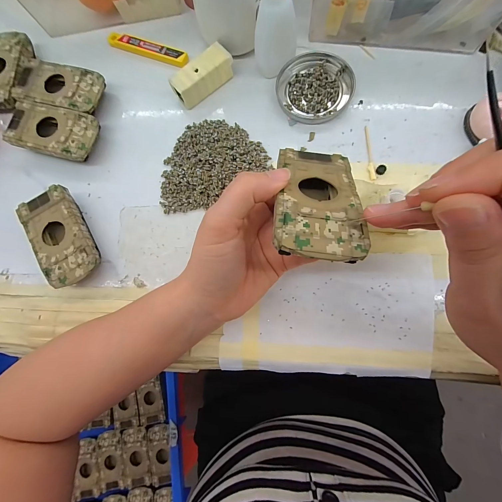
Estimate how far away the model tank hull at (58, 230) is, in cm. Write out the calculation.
Edge pixels: (39, 194), (80, 281)
True size ≈ 9.7 cm
Size in the image = √((80 - 39)² + (281 - 194)²) = 96 px
Focal length ≈ 250 px
Distance from the camera = focal length · true size / size in the image = 250 · 9.7 / 96 = 25.3 cm
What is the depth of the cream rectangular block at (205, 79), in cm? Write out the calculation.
Edge pixels: (177, 95), (230, 55)
True size ≈ 7.2 cm
Size in the image = √((230 - 177)² + (95 - 55)²) = 66 px
Distance from the camera = focal length · true size / size in the image = 250 · 7.2 / 66 = 27.3 cm
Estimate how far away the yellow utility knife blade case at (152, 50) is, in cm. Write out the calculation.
Edge pixels: (108, 36), (188, 61)
True size ≈ 9.7 cm
Size in the image = √((188 - 108)² + (61 - 36)²) = 84 px
Distance from the camera = focal length · true size / size in the image = 250 · 9.7 / 84 = 28.9 cm
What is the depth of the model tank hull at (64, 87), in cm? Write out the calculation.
Edge pixels: (17, 78), (102, 94)
True size ≈ 9.7 cm
Size in the image = √((102 - 17)² + (94 - 78)²) = 86 px
Distance from the camera = focal length · true size / size in the image = 250 · 9.7 / 86 = 28.2 cm
